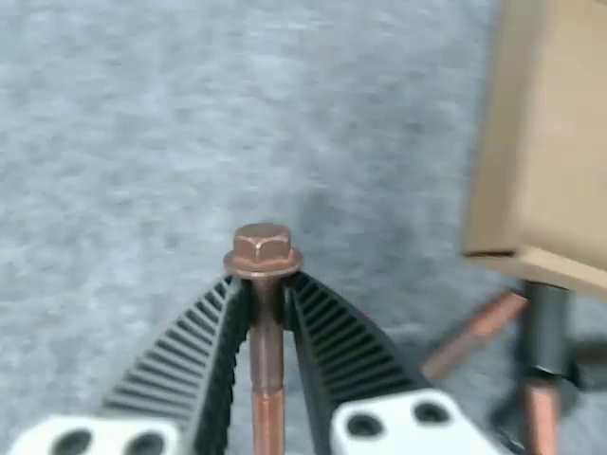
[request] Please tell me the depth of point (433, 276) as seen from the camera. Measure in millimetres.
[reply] Its depth is about 179 millimetres.
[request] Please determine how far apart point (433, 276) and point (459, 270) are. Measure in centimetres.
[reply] Roughly 1.2 centimetres.
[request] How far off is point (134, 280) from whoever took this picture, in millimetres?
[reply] It's 162 millimetres away.
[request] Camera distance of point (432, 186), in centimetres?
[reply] It's about 18.6 centimetres away.
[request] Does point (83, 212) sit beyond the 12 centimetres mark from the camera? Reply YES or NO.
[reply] YES
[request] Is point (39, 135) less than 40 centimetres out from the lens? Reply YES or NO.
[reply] YES
